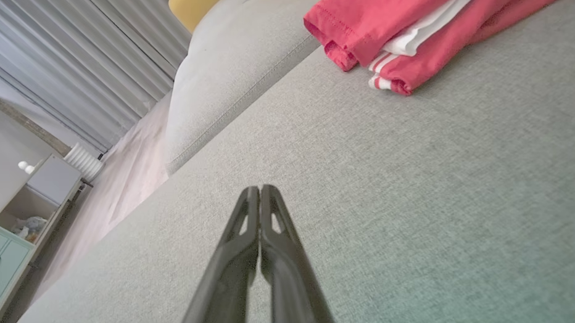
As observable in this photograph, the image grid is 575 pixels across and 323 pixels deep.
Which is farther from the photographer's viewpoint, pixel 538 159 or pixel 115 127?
pixel 115 127

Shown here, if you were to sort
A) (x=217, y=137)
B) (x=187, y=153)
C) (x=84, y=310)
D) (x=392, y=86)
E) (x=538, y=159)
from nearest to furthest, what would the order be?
(x=538, y=159) < (x=392, y=86) < (x=84, y=310) < (x=217, y=137) < (x=187, y=153)

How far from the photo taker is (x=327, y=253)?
173mm

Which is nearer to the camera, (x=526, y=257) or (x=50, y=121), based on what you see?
(x=526, y=257)

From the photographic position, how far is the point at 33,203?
226.3 cm

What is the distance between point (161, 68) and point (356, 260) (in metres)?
3.775

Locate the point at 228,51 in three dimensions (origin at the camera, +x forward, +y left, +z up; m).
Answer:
(0.773, 0.151, 0.281)

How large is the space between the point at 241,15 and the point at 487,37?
1026 millimetres

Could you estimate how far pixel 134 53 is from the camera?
3289 mm

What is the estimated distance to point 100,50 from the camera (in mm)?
3190

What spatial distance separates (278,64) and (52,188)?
2685mm

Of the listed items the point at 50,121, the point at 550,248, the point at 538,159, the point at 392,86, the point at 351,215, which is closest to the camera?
the point at 550,248

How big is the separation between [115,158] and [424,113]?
329.8 centimetres

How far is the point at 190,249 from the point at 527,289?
0.721ft

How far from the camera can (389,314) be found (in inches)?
5.40

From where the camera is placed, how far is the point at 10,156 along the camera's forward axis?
2.552 m

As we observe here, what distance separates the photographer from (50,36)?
9.852 ft

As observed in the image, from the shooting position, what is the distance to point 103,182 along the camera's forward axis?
2.588m

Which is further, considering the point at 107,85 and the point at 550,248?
the point at 107,85

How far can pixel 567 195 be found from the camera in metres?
0.129

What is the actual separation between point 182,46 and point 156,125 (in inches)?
45.20

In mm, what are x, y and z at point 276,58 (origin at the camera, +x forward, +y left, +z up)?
(603, 23, 203)

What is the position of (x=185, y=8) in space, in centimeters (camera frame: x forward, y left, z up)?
(251.9, 86.2, 129.6)
